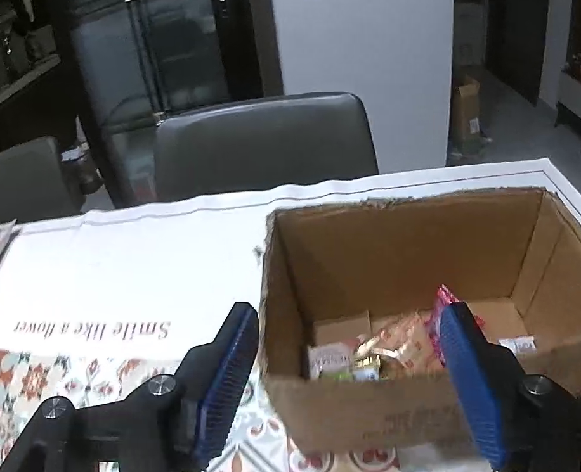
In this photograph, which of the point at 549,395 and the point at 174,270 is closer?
the point at 549,395

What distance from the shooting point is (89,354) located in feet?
1.343

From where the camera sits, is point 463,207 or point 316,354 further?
point 316,354

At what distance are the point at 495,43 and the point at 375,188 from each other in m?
3.060

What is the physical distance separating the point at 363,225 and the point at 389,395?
5.60 inches

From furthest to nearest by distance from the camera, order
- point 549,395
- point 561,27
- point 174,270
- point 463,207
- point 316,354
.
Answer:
point 561,27 → point 174,270 → point 316,354 → point 463,207 → point 549,395

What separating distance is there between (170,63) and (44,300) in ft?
3.562

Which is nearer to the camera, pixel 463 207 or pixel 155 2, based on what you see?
pixel 463 207

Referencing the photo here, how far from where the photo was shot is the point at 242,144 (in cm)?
62.4

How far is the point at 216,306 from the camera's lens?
0.441 metres

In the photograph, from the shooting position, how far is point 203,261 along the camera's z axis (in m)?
0.502

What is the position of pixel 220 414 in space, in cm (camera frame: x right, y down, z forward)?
(-1.9, 4.4, 9.0)

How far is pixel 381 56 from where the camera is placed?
3.847ft

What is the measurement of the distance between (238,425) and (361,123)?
1.563 ft

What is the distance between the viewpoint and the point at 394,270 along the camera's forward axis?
336 mm

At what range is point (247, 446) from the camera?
1.013 feet

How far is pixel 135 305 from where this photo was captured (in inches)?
18.11

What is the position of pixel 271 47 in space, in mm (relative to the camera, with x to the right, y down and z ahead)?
(-78, -607, 1161)

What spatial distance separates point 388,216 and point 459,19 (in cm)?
334.4

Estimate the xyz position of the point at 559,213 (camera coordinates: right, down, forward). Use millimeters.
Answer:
(211, -15, 254)

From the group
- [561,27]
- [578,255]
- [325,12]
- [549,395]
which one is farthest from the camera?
[561,27]

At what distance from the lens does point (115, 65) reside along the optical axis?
129.1 centimetres

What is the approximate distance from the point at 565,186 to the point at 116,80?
1.492 meters
